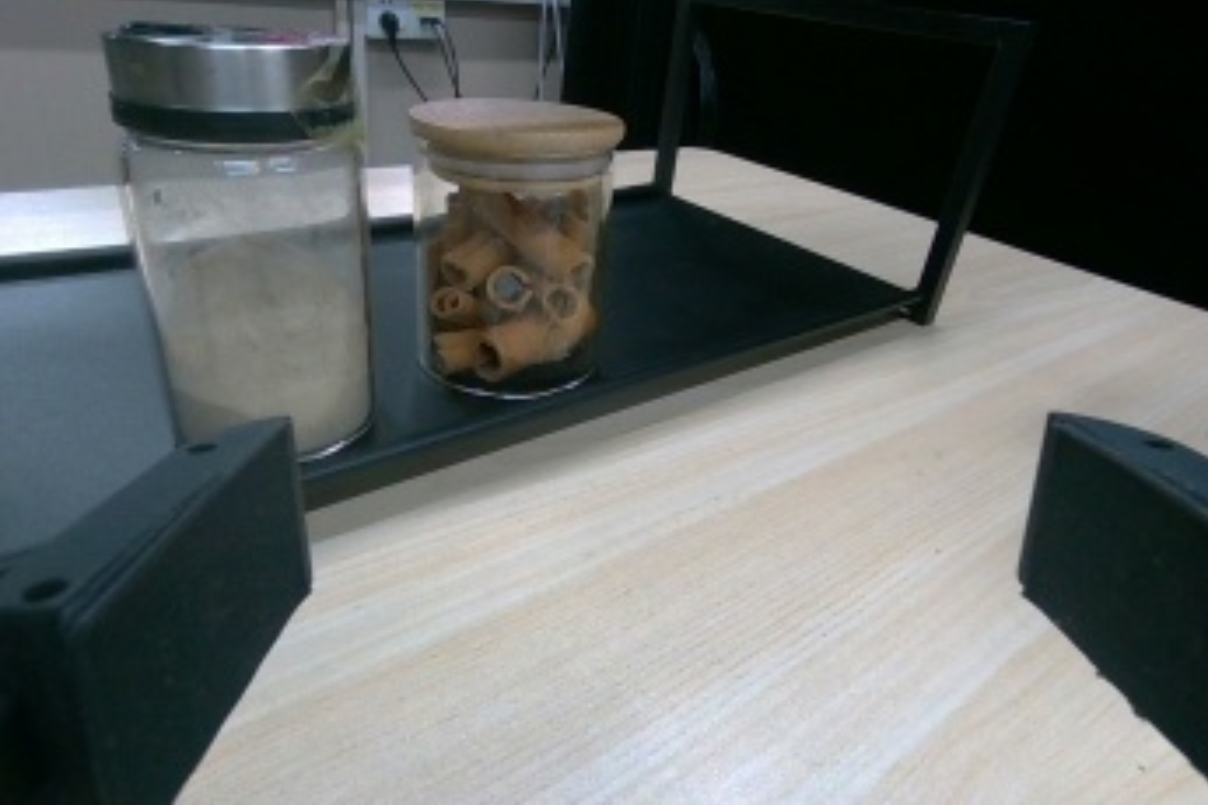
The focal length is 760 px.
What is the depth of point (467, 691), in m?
0.190
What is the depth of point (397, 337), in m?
0.355
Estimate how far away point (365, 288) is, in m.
0.259
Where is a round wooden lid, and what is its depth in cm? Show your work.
Pixel: (491, 131)
Opposite edges: (414, 129), (621, 129)
Size in pixels = 621 − 414 = 207 px
Physical size ≈ 7.6 cm
Depth = focal length × physical size / size in pixels = 760 × 7.6 / 207 = 27.9 cm
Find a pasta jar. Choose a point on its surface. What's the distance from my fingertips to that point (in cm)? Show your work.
Where the fingertips would meet: pixel (666, 436), depth ≈ 11.4 cm
Pasta jar: pixel (512, 180), depth ≈ 27.7 cm
Ahead = object depth − fingertip depth = 27.7 − 11.4 = 16.3 cm
Right of the fingertips ≈ -4.2 cm
Down from the fingertips ≈ -8.2 cm
Straight-line distance = √(ahead² + right² + down²) = √(16.3² + (-4.2)² + (-8.2)²) = 18.7 cm
